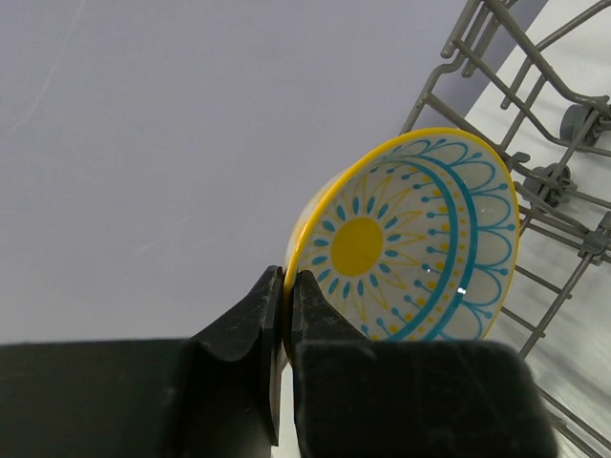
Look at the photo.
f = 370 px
### Tell me if the spot at pixel (279,228) is nearer to the camera than 50 centimetres. Write 1 for yes and 0 for no.
1

### Which is nearer in depth, the spot at pixel (223,149) or the spot at pixel (550,170)?
the spot at pixel (550,170)

### Quick one: depth of the spot at pixel (581,295)? No need to be exact.
Around 24 centimetres.

### From the viewpoint of this shot, is the spot at pixel (109,281) under 80 centimetres away? Write 1 for yes and 0 for no.
1

### Is the spot at pixel (219,244) in front of the spot at pixel (155,111), as seen from the camera? Write 1 for yes and 0 for no.
0

### Between the spot at pixel (155,111) and the spot at pixel (223,149), how far is it? No need to be exact.
Best guess: 6 centimetres.

### Quick check: how far is the spot at pixel (581,295) from the spot at pixel (109,281)? No need to be exact.
My estimate is 38 centimetres.

